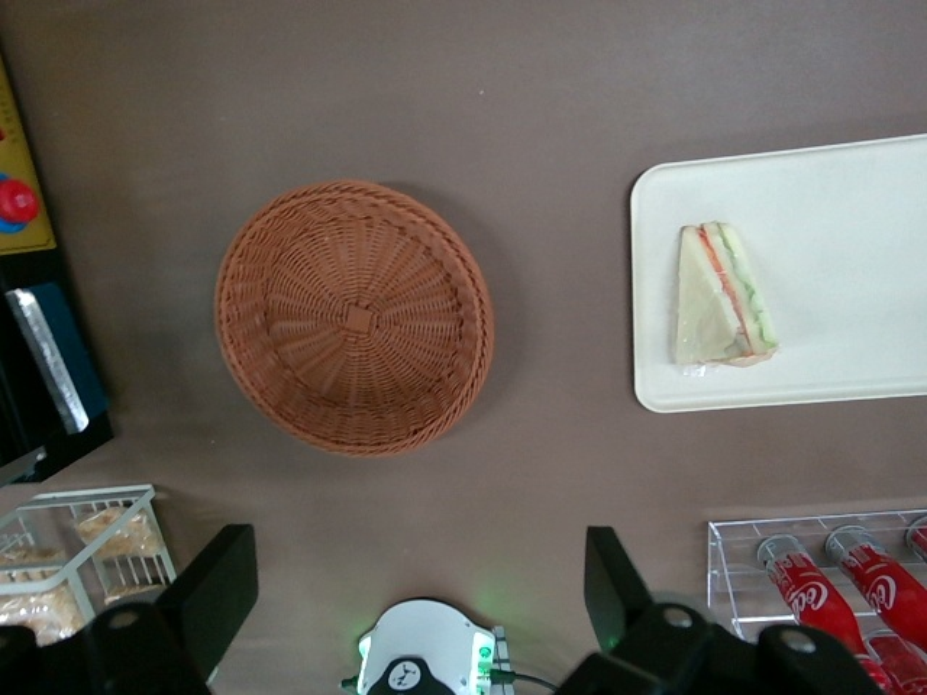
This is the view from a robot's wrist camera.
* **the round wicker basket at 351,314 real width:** 290 millimeters
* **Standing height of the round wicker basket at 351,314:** 59 millimeters
